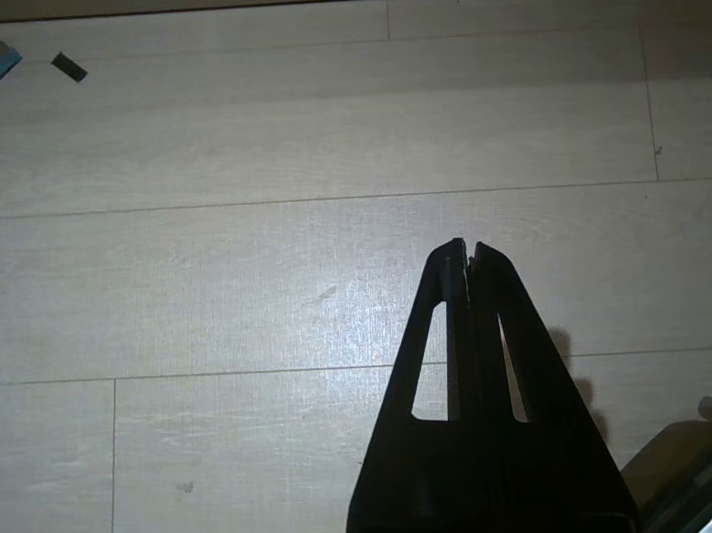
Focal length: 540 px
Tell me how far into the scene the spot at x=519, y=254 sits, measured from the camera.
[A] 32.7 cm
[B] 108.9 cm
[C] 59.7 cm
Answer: C
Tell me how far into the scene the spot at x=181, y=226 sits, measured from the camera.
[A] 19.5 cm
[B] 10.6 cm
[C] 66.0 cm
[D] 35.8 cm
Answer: C
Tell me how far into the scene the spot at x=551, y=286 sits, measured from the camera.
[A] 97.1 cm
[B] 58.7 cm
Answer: B
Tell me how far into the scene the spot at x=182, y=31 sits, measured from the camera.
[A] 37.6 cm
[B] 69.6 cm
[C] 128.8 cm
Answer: B
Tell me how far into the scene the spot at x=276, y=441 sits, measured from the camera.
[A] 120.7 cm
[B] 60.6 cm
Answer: B
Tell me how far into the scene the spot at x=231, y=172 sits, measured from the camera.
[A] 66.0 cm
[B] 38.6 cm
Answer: A
